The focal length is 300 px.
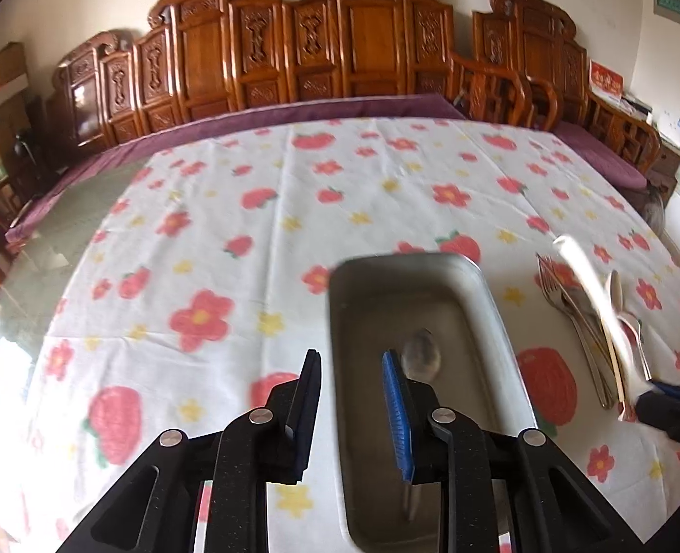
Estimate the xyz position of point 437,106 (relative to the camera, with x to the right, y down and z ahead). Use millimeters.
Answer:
(360, -643, 963)

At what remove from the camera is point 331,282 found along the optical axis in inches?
8.72

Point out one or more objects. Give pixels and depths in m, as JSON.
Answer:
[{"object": "steel tray", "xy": [481, 303], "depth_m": 0.218}, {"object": "carved wooden bench", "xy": [353, 48], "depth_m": 0.956}, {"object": "metal spoon", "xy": [421, 356], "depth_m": 0.228}]

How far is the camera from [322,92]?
3.492ft

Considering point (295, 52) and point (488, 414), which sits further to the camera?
point (295, 52)

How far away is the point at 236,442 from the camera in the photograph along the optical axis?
68mm

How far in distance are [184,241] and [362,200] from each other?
0.767ft

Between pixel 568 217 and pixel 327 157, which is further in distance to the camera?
pixel 327 157

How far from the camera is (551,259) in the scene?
0.977 feet

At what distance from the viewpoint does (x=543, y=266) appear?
0.290 metres

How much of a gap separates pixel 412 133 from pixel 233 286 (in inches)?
17.55

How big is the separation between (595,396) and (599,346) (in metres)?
0.058

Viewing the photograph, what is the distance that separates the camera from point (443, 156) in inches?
18.22

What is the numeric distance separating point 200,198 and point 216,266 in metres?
0.160

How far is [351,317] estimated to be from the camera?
258 millimetres

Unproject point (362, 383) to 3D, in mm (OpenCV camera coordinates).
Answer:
(17, 81, 219)

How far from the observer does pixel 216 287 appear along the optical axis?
0.293 meters
